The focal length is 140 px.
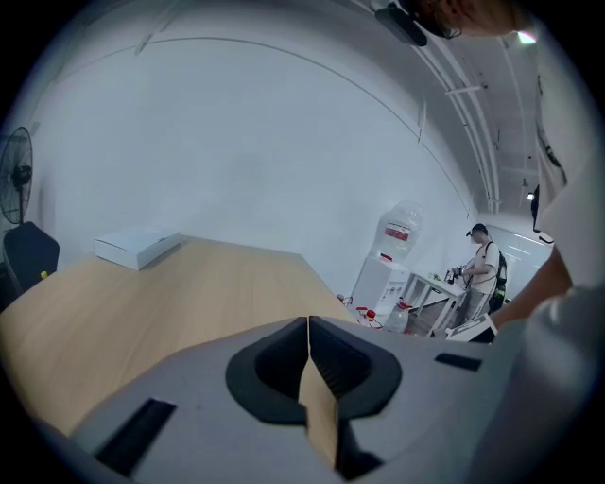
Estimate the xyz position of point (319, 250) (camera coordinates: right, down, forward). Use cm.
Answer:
(11.0, 5.1, 102.1)

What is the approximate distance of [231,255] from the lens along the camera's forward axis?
640mm

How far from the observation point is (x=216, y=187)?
27.34 inches

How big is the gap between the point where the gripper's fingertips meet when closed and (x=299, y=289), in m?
0.435

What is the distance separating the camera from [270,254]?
80.2 centimetres

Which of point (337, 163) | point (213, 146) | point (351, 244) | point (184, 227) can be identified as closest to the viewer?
point (213, 146)

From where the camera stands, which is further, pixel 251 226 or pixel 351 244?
pixel 351 244

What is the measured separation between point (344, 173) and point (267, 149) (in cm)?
52.4

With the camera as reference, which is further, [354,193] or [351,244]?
[351,244]

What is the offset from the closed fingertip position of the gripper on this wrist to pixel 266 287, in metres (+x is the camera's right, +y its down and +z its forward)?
(-0.143, 0.100, 0.368)

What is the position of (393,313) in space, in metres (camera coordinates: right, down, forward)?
(0.835, 0.654, 1.139)

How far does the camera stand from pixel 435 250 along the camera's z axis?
65.74 inches

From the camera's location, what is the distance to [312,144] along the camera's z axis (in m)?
0.788

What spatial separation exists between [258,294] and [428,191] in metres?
1.935

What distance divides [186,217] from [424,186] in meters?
2.127

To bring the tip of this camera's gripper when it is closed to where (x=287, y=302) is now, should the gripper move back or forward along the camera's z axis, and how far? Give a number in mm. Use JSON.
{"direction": "forward", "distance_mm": 324}

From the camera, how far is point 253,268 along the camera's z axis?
0.585 meters

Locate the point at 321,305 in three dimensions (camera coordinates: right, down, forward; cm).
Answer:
(5.8, 21.0, 46.0)

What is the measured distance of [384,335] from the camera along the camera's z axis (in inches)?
2.70

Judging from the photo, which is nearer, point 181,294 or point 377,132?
point 181,294

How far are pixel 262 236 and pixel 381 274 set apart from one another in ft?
3.006

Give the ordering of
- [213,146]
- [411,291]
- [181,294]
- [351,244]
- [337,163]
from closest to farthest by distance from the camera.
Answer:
[181,294] < [213,146] < [337,163] < [351,244] < [411,291]

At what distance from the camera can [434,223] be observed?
147.8cm

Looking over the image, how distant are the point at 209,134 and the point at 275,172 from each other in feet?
1.466

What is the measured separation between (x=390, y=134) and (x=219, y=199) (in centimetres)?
141.0

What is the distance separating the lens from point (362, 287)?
1174 mm

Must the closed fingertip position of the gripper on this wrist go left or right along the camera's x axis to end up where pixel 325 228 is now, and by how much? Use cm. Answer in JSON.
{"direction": "right", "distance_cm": 13.8}
